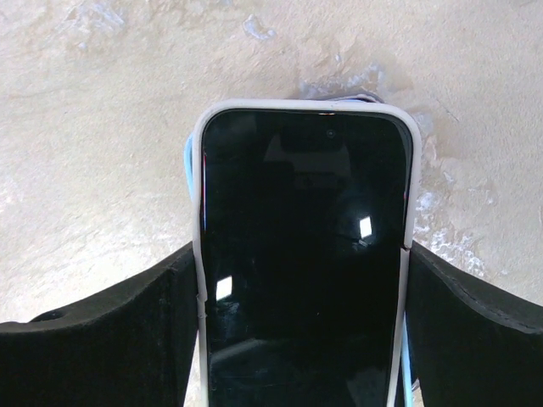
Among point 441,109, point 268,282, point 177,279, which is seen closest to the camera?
point 177,279

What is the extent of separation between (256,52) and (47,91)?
4.05 inches

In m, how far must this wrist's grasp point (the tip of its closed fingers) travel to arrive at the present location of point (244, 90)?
0.083

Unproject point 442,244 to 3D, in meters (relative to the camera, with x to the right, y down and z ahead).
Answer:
(0.087, 0.021, 0.180)

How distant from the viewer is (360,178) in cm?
12.5

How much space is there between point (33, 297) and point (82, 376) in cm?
16.0

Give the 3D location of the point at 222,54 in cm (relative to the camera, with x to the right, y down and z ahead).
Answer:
(-2.3, -7.1, 18.0)

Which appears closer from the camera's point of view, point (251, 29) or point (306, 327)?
point (306, 327)

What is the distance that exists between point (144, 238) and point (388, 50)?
152 mm

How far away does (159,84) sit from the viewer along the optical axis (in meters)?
0.184

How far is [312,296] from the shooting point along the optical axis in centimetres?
13.2

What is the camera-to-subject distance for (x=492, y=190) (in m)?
0.175

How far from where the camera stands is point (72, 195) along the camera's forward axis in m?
0.192

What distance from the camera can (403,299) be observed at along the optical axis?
130 mm

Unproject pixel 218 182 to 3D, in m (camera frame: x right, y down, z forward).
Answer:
(-0.018, -0.007, 0.128)

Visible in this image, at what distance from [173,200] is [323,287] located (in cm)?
9.4

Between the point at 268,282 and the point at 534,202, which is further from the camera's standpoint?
the point at 534,202

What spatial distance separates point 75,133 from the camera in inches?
7.44

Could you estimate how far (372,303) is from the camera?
13.1cm

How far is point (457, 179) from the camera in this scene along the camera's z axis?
0.579ft

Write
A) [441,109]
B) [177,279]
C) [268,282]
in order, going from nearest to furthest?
[177,279]
[268,282]
[441,109]

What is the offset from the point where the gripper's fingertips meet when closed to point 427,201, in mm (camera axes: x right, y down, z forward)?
(65, -19, 30)

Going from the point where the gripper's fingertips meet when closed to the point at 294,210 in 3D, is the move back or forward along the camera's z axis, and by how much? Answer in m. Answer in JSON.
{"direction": "back", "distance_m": 0.021}

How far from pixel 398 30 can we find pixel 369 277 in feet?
0.396

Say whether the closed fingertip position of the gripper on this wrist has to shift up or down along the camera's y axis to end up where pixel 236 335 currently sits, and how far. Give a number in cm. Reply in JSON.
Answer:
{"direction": "down", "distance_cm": 3.0}

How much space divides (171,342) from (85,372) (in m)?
0.040
